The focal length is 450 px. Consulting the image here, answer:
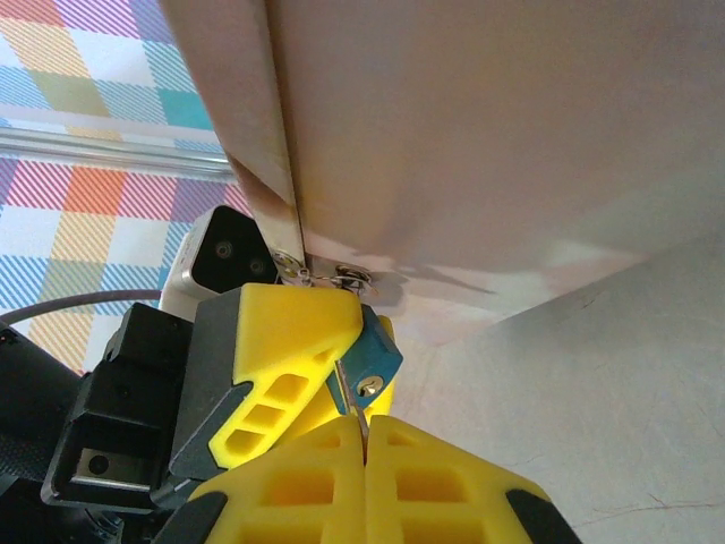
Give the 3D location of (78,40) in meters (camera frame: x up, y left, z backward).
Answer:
(0.304, 0.363, -0.575)

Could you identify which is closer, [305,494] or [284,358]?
[305,494]

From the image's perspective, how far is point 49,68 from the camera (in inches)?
24.36

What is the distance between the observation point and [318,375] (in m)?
0.131

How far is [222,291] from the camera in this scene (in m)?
0.200

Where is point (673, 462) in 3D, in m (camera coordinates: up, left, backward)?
(-0.064, -0.107, -0.149)

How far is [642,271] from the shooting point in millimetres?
169

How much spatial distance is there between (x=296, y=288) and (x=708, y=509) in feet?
0.475

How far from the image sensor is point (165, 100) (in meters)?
0.677

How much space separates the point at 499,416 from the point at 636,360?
112 millimetres

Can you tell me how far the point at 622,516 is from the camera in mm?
168

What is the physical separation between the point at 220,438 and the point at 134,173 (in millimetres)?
789

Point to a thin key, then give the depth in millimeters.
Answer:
[348,393], 124 millimeters

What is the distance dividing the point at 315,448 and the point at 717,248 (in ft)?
0.470

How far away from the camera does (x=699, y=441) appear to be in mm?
141

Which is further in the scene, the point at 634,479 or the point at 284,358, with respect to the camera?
the point at 634,479

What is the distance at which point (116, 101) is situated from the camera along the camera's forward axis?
0.678m

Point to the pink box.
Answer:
(476, 126)

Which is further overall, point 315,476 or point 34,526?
point 34,526
